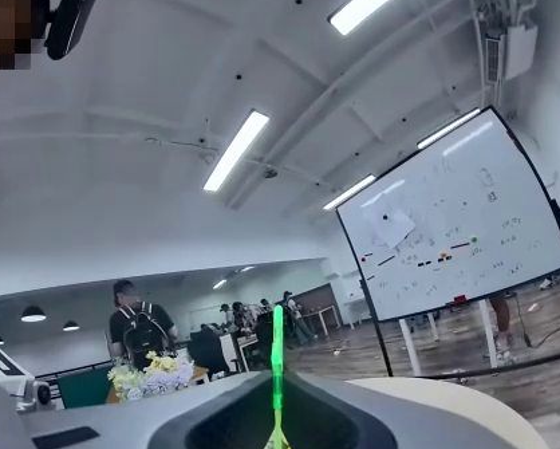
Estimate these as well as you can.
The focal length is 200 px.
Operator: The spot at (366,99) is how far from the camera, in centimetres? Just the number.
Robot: 271.5
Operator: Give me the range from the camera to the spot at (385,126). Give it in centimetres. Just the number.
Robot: 324.3
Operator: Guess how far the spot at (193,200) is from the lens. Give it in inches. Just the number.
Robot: 138.1
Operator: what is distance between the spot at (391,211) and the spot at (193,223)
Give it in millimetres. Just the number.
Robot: 2999
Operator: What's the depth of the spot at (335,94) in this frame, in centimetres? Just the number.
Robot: 254.7
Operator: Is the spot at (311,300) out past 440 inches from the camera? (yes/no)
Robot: no
